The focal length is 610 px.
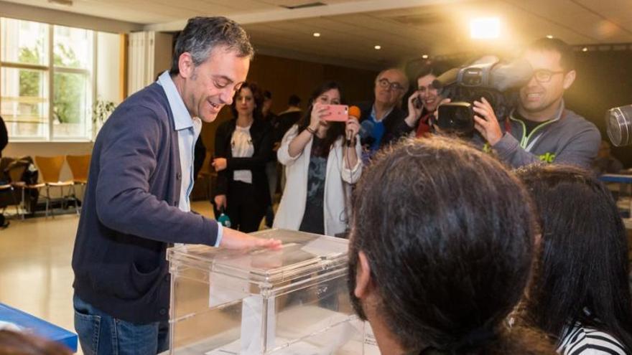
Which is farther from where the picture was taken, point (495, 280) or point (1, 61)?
point (1, 61)

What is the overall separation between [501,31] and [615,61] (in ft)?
8.23

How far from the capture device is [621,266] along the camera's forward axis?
113 cm

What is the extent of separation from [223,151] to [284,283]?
3.04m

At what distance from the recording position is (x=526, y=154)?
2.00m

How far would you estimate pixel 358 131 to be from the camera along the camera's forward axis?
3.10 meters

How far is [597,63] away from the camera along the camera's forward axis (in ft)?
28.1

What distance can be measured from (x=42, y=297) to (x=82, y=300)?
9.80ft

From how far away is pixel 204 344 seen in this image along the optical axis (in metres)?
1.31

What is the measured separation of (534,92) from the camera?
218 centimetres

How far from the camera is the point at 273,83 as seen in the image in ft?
32.5

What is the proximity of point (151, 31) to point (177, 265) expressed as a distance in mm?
6805

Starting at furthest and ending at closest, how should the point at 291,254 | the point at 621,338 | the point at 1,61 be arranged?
the point at 1,61 > the point at 291,254 > the point at 621,338

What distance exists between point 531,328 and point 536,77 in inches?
58.2

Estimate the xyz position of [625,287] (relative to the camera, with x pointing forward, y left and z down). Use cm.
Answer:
(114, -58, 21)

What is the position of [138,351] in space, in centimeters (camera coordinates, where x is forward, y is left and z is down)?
(148, 43, 42)

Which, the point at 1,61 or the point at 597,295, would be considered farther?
the point at 1,61

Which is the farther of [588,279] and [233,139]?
[233,139]

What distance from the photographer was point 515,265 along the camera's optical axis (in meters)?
0.66

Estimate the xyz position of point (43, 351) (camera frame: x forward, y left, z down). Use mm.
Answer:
(599, 268, 171)

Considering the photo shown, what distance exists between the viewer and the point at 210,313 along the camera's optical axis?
1316mm

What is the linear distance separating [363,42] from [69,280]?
540 cm

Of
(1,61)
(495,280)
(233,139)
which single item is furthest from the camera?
(1,61)
